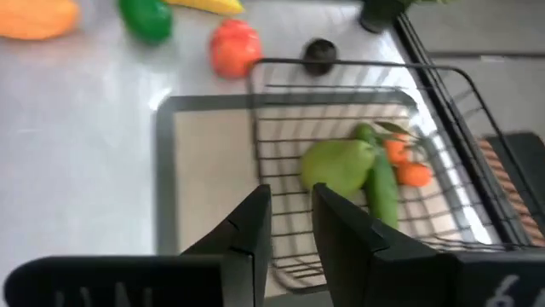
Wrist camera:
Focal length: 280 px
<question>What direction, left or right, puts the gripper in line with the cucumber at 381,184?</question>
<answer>right</answer>
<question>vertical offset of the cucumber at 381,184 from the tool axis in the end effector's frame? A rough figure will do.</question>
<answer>0.11 meters down</answer>
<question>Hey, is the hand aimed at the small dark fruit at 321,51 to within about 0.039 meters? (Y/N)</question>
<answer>N</answer>
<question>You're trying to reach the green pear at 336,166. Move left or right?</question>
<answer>right</answer>
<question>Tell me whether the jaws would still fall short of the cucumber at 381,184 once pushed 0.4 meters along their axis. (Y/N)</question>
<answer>N</answer>
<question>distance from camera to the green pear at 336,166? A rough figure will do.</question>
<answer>0.31 meters</answer>
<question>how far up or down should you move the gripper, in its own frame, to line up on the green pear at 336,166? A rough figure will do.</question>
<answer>0.07 meters down</answer>
